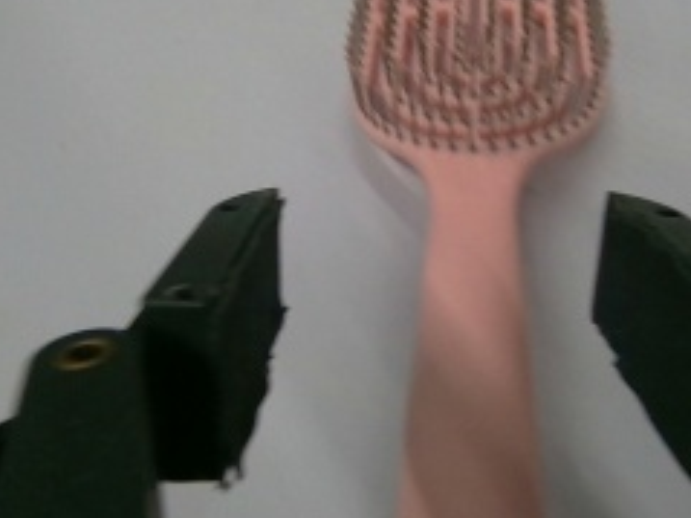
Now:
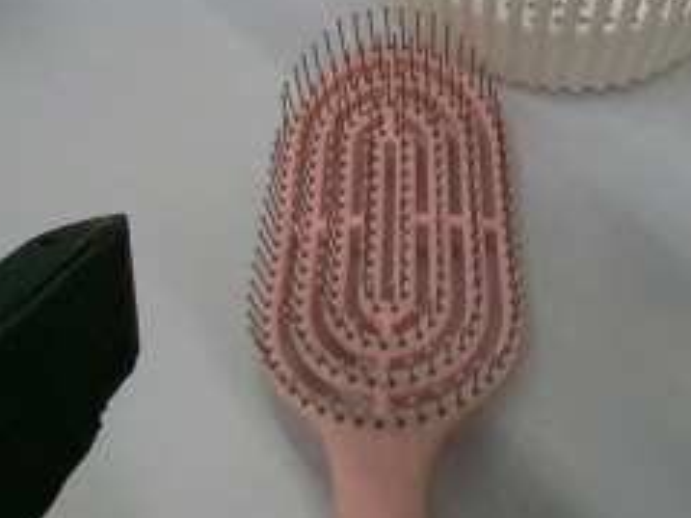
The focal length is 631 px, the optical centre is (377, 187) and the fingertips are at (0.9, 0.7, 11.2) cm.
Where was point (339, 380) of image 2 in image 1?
[433, 121]
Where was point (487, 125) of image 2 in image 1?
out of view
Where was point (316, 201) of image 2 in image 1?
out of view
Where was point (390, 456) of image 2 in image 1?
[483, 172]
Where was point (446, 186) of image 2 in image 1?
out of view
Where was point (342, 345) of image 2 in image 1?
[434, 98]
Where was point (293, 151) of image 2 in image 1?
out of view
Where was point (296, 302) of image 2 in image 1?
[387, 68]
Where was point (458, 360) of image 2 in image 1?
[545, 109]
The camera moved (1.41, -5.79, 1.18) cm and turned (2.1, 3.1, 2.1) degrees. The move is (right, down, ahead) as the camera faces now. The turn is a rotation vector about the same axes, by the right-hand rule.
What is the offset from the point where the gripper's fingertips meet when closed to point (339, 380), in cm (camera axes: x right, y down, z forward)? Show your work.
In image 1: (433, 121)
Lens distortion: small
With the camera's turn undone = (433, 121) rotated by (-2.1, -3.1, -2.1) degrees = (397, 143)
Disparity in y = 143 − 380 = -237 px
Pixels from centre = 143 − 187 = -44 px
Depth = (focal length × move down − pixels from centre × move ahead) / disparity = (631 × (-5.79) − (-44) × 1.18) / (-237) = (-3653.49 − (-51.92)) / (-237) = -3601.57 / (-237) = 15.2 cm
Right of the camera = (x − centre x) × depth / focal length = (339 − 377) × 15.2 / 631 = -0.9 cm
Down from the camera = (y − centre y) × depth / focal length = (380 − 187) × 15.2 / 631 = 4.6 cm
Offset = (right, down, depth) − fingertips = (-0.9, 4.6, 15.2) − (0.9, 0.7, 11.2) = (-1.8, 3.9, 4.0) cm
Between the fingers? no
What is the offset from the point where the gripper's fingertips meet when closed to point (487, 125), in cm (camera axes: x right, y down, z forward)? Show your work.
In image 1: out of view, so can't triangulate
Depth ≈ 19.4 cm
Right of the camera = (x − centre x) × depth / focal length = (487 − 377) × 19.4 / 631 = 3.4 cm
Down from the camera = (y − centre y) × depth / focal length = (125 − 187) × 19.4 / 631 = -1.9 cm
Offset = (right, down, depth) − fingertips = (3.4, -1.9, 19.4) − (0.9, 0.7, 11.2) = (2.5, -2.6, 8.2) cm
Between the fingers? no
